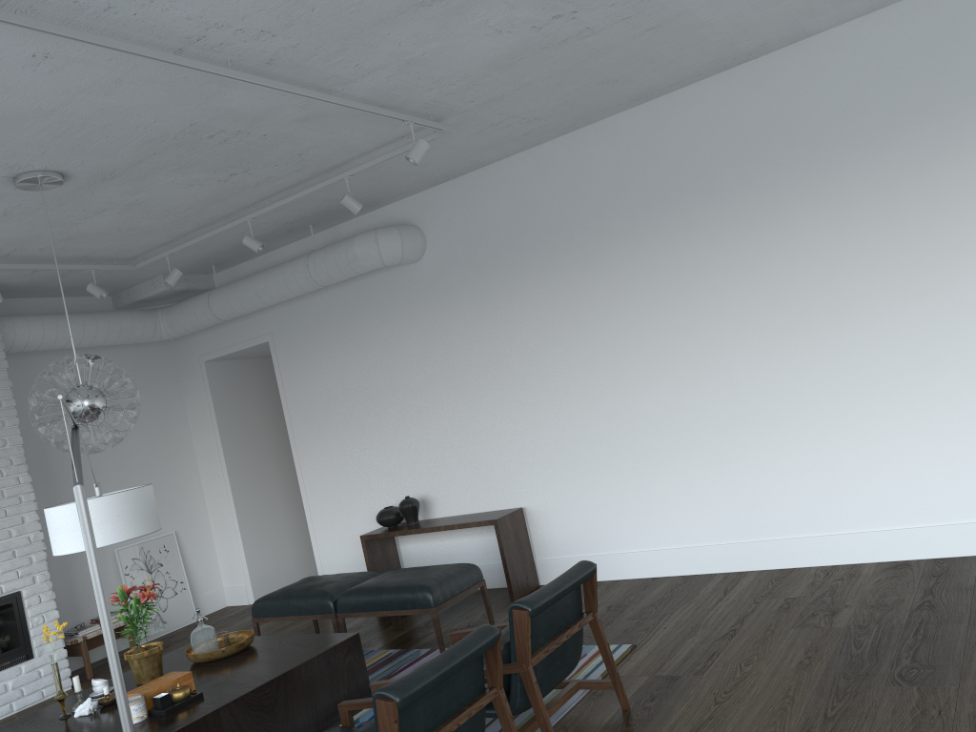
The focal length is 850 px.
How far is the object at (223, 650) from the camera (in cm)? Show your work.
Edges: (186, 657), (253, 636)
Physical size ≈ 40.5 cm
Size in the image = √((253 − 186)² + (657 − 636)²) = 70 px
Distance = focal length × physical size ÷ size in the image = 850 × 40.5 ÷ 70 = 491.8 cm
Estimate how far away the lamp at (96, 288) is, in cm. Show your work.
Edges: (92, 270), (108, 296)
Physical size ≈ 23.3 cm
Size in the image = √((108 − 92)² + (296 − 270)²) = 31 px
Distance = focal length × physical size ÷ size in the image = 850 × 23.3 ÷ 31 = 638.9 cm
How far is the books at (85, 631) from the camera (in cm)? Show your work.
Edges: (64, 636), (101, 629)
Physical size ≈ 30.3 cm
Size in the image = √((101 − 64)² + (636 − 629)²) = 38 px
Distance = focal length × physical size ÷ size in the image = 850 × 30.3 ÷ 38 = 677.8 cm
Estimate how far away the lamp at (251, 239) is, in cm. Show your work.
Edges: (247, 221), (263, 248)
Physical size ≈ 22.9 cm
Size in the image = √((263 − 247)² + (248 − 221)²) = 31 px
Distance = focal length × physical size ÷ size in the image = 850 × 22.9 ÷ 31 = 627.9 cm
